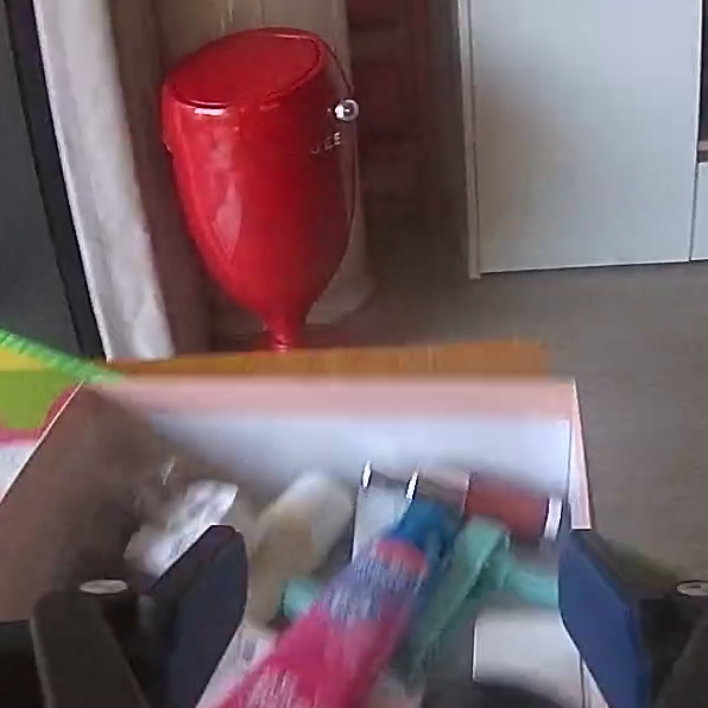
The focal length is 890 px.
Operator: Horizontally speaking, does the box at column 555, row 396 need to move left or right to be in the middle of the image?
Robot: left
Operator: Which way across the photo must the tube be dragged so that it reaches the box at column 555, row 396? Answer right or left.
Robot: right
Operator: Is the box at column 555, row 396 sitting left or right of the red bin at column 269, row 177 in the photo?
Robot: right
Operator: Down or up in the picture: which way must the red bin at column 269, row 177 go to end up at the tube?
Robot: down
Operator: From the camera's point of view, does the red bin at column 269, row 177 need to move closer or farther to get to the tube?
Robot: closer
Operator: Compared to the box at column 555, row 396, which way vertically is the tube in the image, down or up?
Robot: down
